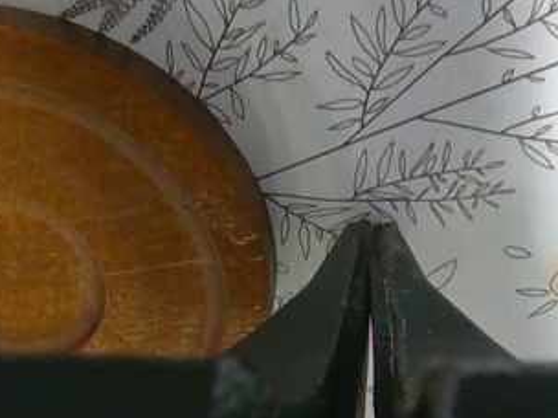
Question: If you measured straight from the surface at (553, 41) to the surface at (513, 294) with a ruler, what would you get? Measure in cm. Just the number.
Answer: 5.7

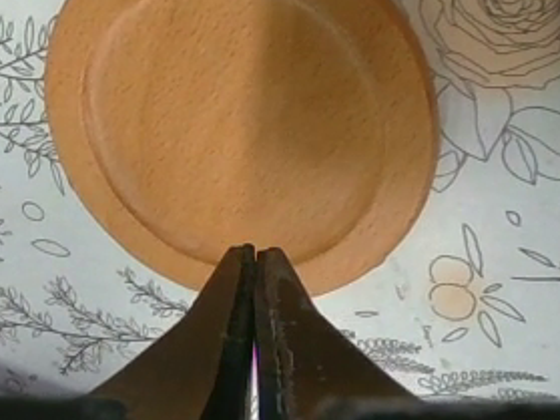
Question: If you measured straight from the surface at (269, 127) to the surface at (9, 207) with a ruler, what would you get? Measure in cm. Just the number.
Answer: 8.3

